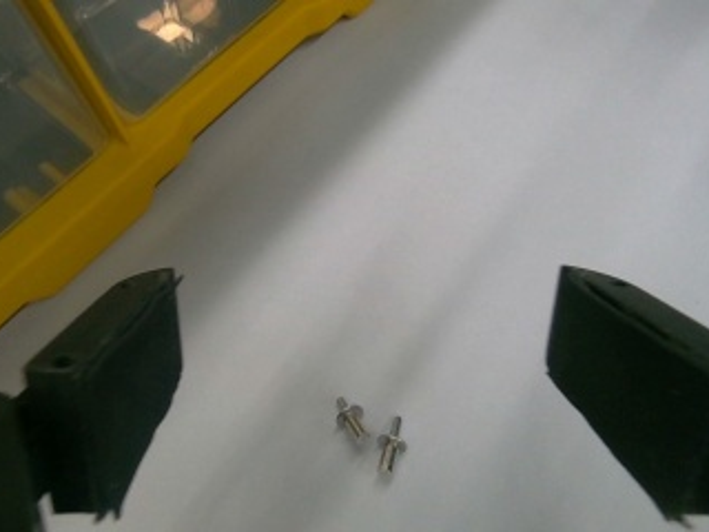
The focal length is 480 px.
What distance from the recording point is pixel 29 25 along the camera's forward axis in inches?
4.93

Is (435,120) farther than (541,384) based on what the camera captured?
Yes

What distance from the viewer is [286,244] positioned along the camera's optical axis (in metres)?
0.183

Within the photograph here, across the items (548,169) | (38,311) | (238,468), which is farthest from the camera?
(548,169)

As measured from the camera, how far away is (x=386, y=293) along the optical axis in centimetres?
17.5

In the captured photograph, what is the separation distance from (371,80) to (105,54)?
0.374ft

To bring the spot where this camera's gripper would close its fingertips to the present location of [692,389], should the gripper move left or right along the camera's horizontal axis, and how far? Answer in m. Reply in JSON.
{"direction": "right", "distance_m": 0.046}

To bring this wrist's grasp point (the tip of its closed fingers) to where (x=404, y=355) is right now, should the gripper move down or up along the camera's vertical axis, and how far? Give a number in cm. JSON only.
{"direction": "down", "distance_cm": 2.3}

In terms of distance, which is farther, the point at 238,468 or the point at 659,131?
the point at 659,131

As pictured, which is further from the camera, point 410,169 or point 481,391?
point 410,169

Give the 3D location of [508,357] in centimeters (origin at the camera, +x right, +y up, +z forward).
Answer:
(5.1, -3.1, 16.5)

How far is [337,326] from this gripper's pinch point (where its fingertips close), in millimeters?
57

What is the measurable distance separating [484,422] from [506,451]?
1.0cm

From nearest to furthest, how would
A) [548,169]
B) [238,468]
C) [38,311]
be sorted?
[238,468]
[38,311]
[548,169]

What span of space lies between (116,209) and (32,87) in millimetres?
50

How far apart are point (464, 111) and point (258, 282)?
4.58 inches

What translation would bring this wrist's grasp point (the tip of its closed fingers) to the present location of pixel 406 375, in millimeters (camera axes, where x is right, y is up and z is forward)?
(17, -29, 48)

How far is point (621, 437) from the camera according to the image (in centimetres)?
8.3

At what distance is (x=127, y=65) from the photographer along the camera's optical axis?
16.3 cm

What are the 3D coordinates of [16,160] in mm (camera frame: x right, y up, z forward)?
(-111, 35, 148)

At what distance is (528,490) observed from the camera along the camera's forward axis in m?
0.148

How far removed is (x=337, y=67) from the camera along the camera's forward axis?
22.4cm

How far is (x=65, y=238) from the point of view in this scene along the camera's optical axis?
161 mm

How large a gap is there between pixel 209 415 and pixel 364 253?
3.12 inches

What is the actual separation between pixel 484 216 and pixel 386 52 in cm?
9.7

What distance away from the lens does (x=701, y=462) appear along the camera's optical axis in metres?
0.068

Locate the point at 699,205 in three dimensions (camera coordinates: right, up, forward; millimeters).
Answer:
(129, 23, 192)
